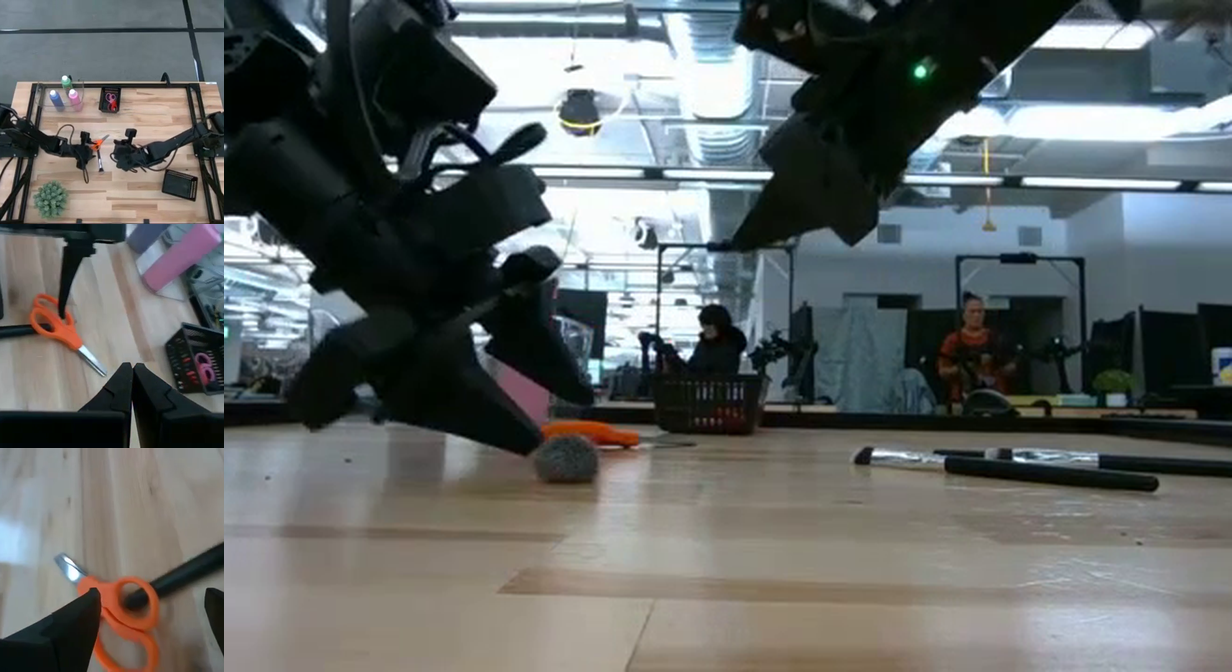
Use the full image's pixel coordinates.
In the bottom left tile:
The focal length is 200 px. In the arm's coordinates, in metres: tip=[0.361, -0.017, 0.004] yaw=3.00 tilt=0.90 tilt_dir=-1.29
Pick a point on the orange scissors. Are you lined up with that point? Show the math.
Orange scissors: pixel (122, 613)
Going straight down, the gripper lands at: (165, 601)
Error right in the image ≈ -0.026 m
Error up in the image ≈ -0.005 m
Image right, in the arm's axes = (cos(yaw), sin(yaw)) = (cos(3.00), sin(3.00)) = (-0.990, 0.141)
Image up, in the arm's axes = (-sin(yaw), cos(yaw)) = (-0.141, -0.990)
Move = error right × image right + error up × image up = -0.026 × (-0.990, 0.141) + (-0.005) × (-0.141, -0.990) = (0.026, 0.001) m
Target = tip + move = (0.361, -0.017) + (0.026, 0.001) = (0.387, -0.016) m
Distance to move = √(0.026² + 0.001²) = 0.026 m
Lined up (within 0.02 m)? 0.026 ≥ 0.02, so no
